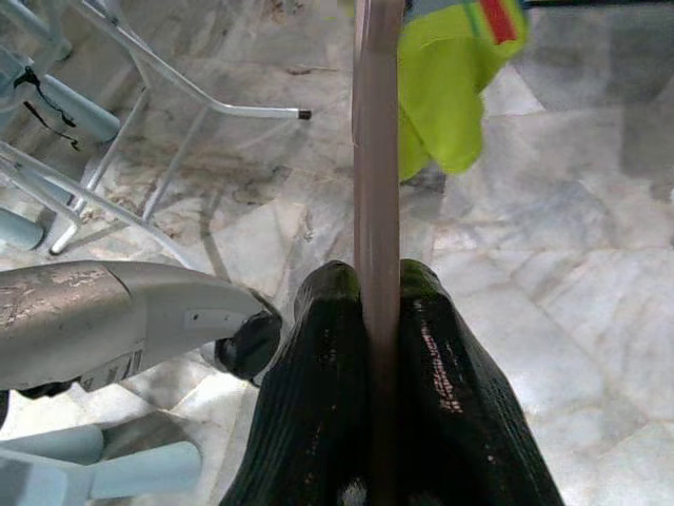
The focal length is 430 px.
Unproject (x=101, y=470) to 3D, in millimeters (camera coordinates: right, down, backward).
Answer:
(-368, 350, -674)

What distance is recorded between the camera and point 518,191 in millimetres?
801

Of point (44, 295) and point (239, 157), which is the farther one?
point (239, 157)

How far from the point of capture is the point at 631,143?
784 millimetres

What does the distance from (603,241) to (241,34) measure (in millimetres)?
1077

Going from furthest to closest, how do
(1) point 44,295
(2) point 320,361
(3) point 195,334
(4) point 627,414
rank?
1. (4) point 627,414
2. (3) point 195,334
3. (1) point 44,295
4. (2) point 320,361

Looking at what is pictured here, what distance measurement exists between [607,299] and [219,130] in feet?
3.075

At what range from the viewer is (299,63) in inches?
43.77

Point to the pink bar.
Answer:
(378, 158)

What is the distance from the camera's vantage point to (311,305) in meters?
0.071

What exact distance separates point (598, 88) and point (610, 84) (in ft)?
0.071

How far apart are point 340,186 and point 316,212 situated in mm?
78

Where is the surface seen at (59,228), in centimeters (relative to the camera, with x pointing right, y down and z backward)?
(-75.9, -5.6, -117.6)

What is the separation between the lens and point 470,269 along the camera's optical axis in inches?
30.43

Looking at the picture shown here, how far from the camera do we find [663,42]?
841 millimetres

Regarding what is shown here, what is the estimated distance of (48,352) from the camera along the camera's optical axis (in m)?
0.273

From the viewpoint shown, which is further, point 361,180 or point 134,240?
point 134,240

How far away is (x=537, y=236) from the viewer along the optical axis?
761 mm
